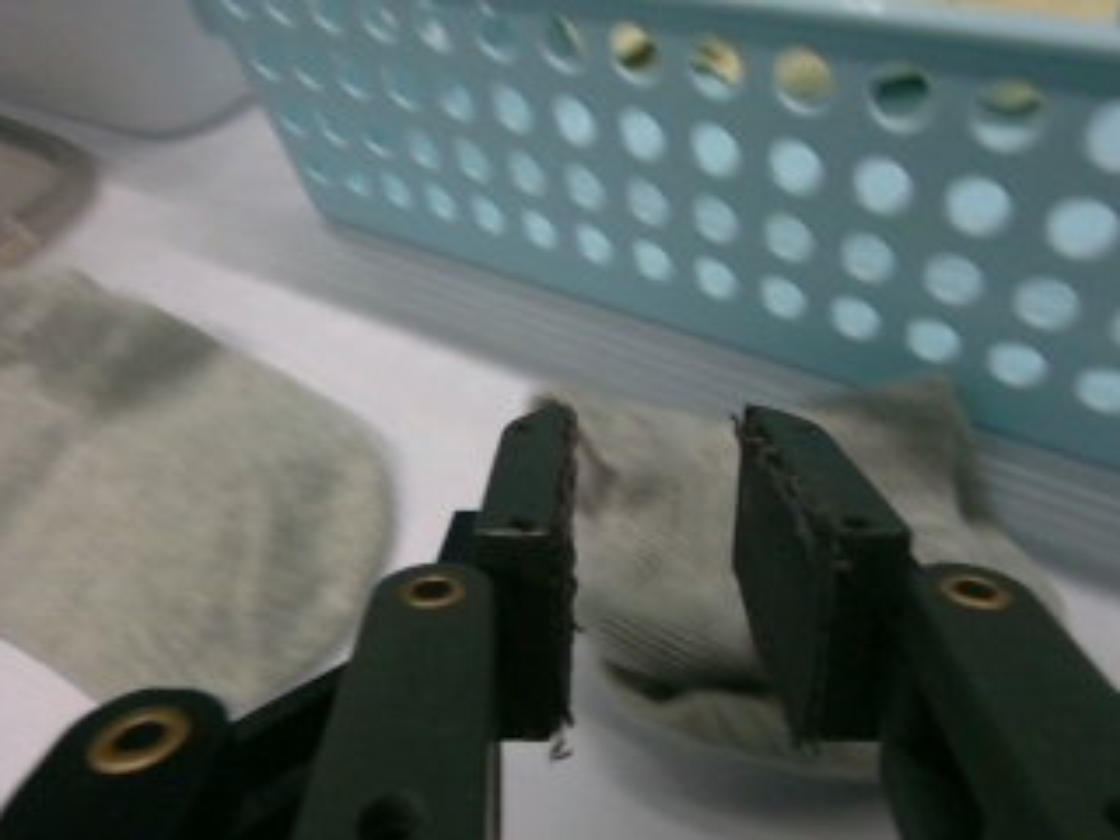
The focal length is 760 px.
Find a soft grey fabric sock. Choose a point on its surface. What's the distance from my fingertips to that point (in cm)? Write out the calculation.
Where the fingertips would meet: at (649, 464), depth: about 11.2 cm
Soft grey fabric sock: at (113, 491), depth: about 17.2 cm
Forward = object depth - fingertip depth = 17.2 - 11.2 = 6.0 cm
Right of the fingertips: about -11.7 cm
Down from the fingertips: about 1.0 cm
Distance = sqrt(forward^2 + right^2 + down^2) = sqrt(6.0^2 + (-11.7)^2 + 1.0^2) = 13.2 cm
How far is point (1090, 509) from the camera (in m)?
0.143
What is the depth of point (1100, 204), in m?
0.110
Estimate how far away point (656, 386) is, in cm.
17.4
